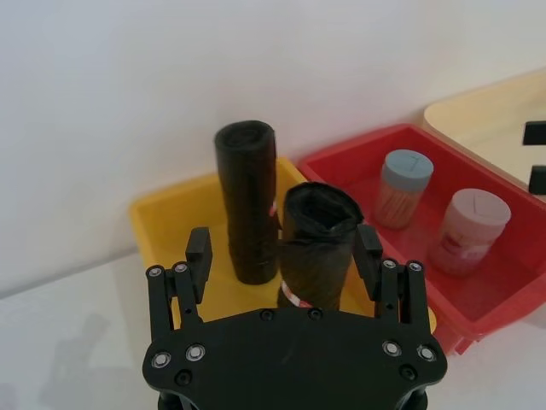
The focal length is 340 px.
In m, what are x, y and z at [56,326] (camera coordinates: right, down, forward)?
(-0.199, 0.111, 0.307)

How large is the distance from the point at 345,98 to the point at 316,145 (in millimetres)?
63

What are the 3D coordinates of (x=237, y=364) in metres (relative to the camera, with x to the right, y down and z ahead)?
(-0.011, 0.048, 0.102)

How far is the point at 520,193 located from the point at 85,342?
44.9 cm

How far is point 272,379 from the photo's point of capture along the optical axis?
0.10m

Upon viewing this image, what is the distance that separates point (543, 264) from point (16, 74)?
1.612ft

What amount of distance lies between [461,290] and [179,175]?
0.31 metres

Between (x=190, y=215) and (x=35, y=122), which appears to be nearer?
(x=35, y=122)

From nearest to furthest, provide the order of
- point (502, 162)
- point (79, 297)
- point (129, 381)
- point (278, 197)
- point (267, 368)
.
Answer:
point (267, 368) < point (129, 381) < point (79, 297) < point (278, 197) < point (502, 162)

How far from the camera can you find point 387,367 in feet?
0.33

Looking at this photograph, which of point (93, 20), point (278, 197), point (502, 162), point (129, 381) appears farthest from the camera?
point (502, 162)

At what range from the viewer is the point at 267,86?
12.86 inches

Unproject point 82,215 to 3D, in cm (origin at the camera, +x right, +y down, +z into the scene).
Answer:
(-18.3, 0.9, 32.2)

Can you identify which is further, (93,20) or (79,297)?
(79,297)

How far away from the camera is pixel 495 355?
11.51 inches

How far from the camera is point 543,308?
0.33 metres

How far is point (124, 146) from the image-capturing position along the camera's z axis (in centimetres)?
29.7

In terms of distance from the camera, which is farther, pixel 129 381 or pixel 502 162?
pixel 502 162

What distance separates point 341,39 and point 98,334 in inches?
14.53

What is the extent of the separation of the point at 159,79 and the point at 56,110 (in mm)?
80

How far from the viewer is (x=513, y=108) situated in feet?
1.86

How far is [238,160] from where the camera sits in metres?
0.25

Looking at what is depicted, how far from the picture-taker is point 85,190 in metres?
0.31
